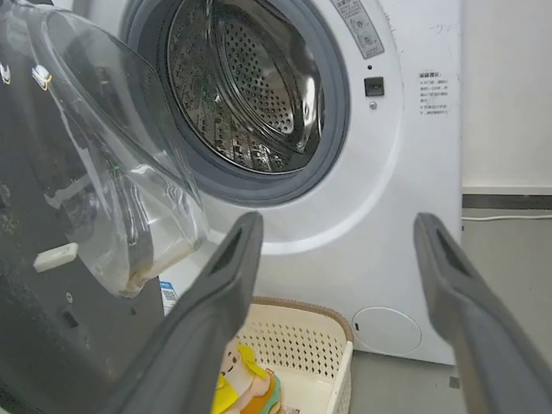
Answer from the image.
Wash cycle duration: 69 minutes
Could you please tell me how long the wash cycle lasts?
The wash cycle lasts 69 minutes.
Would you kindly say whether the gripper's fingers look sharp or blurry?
The gripper's fingers look blurry.
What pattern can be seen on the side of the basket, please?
Rows of small holes
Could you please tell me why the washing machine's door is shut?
It's actually open.
depth from camera for the toy located at (241, 395)
56.0 centimetres
